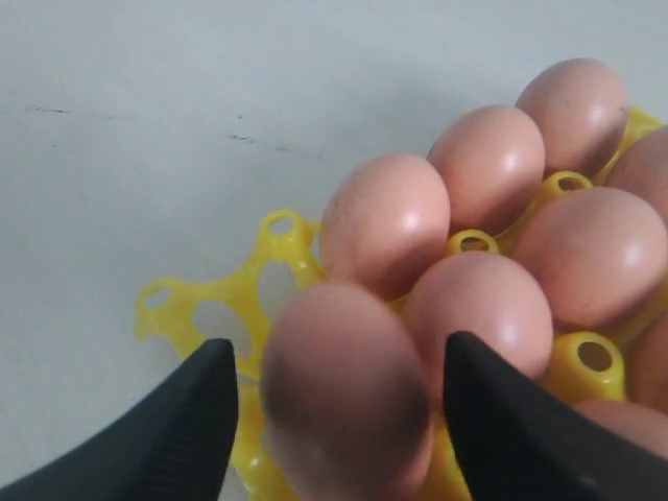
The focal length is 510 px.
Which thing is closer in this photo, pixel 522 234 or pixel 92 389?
pixel 522 234

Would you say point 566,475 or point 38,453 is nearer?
point 566,475

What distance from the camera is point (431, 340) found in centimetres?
14.2

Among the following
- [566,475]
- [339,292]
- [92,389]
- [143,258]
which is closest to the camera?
[566,475]

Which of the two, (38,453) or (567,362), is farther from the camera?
(38,453)

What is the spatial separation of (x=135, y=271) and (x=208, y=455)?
0.144 metres

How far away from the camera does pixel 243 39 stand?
0.344 meters

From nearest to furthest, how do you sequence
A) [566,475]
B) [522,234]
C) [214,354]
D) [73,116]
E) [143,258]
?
[566,475] < [214,354] < [522,234] < [143,258] < [73,116]

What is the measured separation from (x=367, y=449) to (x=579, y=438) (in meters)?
0.047

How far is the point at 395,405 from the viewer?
11.2 cm

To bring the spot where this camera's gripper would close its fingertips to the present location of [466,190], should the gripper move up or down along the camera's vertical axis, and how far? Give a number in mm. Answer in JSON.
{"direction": "up", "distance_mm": 48}

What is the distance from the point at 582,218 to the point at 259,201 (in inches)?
5.93

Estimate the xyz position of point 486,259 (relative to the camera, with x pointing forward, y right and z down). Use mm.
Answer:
(146, 44, 8)

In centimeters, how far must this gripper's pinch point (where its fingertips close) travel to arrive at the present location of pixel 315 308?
1.7

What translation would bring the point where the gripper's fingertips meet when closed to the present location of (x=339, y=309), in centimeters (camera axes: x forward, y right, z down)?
(0.5, 0.0, -1.5)

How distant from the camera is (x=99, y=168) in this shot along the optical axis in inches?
10.74

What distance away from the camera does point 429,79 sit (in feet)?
1.021

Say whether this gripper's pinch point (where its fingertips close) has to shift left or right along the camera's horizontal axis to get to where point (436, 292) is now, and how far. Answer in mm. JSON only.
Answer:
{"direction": "right", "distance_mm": 28}

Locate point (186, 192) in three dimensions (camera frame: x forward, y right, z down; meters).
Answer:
(0.260, -0.074, -0.019)

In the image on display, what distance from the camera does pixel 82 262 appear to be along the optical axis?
236mm

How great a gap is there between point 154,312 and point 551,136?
0.154 m

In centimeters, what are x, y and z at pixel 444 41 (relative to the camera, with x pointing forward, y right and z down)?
(33.6, 7.2, -12.3)

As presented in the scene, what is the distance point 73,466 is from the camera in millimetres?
70

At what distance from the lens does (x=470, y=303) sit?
0.453 feet

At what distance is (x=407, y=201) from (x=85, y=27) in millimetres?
305

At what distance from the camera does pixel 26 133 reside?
0.957 ft

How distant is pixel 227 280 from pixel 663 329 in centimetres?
13.9
